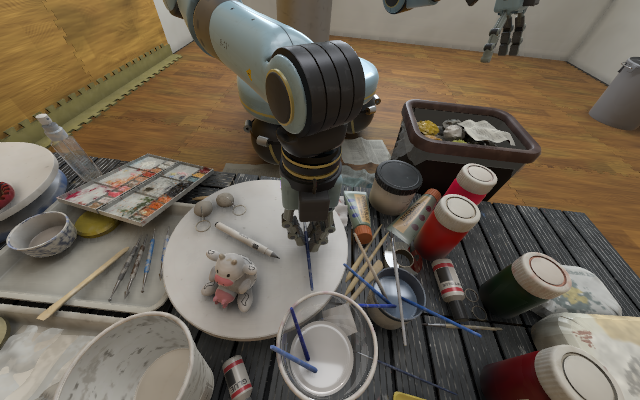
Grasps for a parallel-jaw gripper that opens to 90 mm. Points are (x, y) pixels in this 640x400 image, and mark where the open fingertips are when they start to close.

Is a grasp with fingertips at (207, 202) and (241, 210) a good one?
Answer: No

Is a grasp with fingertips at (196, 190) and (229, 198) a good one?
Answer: No

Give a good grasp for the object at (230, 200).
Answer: [[223, 190], [229, 217]]

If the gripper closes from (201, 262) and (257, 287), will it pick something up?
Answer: Yes

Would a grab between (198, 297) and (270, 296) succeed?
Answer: No

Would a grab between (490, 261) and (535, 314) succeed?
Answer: No

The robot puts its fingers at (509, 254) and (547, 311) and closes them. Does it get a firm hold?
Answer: Yes

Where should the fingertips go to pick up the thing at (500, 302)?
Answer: [[506, 257], [558, 306]]

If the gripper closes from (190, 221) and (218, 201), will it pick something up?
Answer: No

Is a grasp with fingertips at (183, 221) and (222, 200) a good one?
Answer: No

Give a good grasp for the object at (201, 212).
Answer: [[194, 203], [212, 221]]

